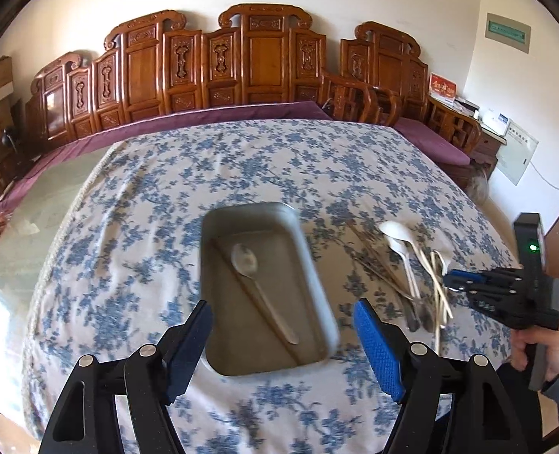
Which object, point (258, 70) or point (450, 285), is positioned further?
point (258, 70)

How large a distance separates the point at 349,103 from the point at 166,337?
110.2 centimetres

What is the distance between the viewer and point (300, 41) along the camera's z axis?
1.031 meters

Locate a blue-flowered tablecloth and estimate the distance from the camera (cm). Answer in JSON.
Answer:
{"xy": [193, 196], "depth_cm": 40.1}

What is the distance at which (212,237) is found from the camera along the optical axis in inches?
12.26

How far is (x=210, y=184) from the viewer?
1.388ft

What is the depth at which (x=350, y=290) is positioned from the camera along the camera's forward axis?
28.4 centimetres

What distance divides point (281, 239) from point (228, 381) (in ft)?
0.665

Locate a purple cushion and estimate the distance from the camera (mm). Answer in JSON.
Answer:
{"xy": [207, 114], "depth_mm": 1053}

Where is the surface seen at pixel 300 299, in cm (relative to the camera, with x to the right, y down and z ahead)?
(2.6, 8.8, 27.2)

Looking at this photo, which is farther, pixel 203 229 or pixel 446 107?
pixel 446 107

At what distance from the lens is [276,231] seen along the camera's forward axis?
34.2cm

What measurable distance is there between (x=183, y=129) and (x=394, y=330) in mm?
736

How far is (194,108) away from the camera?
3.760 feet

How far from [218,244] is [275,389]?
203mm

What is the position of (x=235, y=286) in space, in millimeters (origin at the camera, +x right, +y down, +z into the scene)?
(-54, 73, 279)

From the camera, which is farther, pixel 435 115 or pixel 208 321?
pixel 435 115

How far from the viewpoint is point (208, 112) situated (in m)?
1.085

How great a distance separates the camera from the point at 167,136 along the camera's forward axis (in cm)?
59.8
